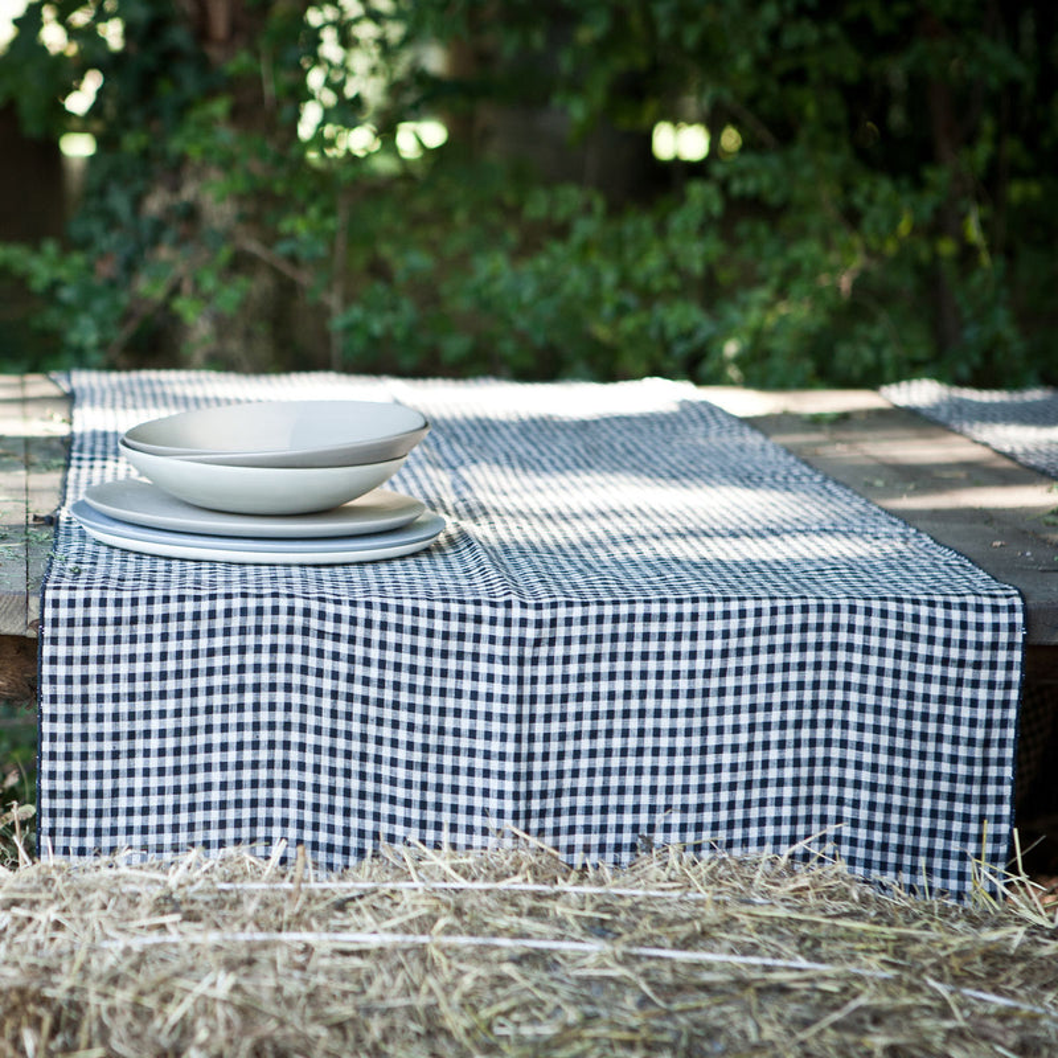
Q1. how far away is the white dinner plate at pixel (255, 545) from the camera in this shot
Give it in meters.
A1. 1.24

Q2. For this image, determine the depth of point (787, 753). Give it in meters.
A2. 1.26

Q3. What's the z-distance of the white ceramic bowl at pixel (286, 433) from the camera (meters)?
A3. 1.36

Q4. Looking at this photo, what's the depth of point (191, 550) (meters)?
A4. 1.23

Q5. how far the white dinner plate at pixel (255, 545) from point (787, 753)
Give it in meters.
A5. 0.37

Q6. What's the camera's distance to point (35, 901) (meters)?
A6. 1.15

Q7. How far from the camera would you say point (214, 783) is (meters)?
A7. 1.22

Q8. What's the straight distance from point (35, 901) over to the white ceramic bowl at pixel (286, 433) (meters)?
A8. 0.37

